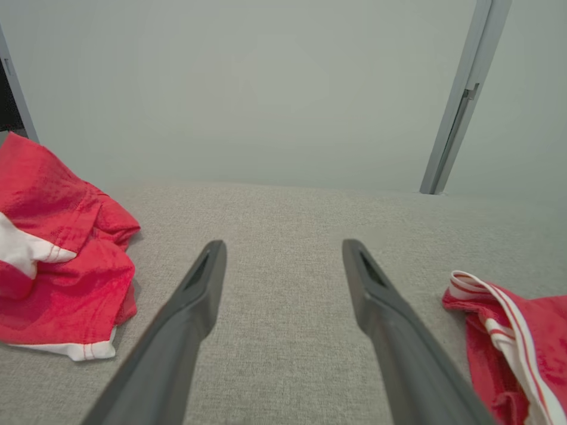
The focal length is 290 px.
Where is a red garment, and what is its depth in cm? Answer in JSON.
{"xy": [37, 267], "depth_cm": 20.8}
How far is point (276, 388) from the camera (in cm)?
18.0
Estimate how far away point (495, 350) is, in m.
0.192
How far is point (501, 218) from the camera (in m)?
0.382
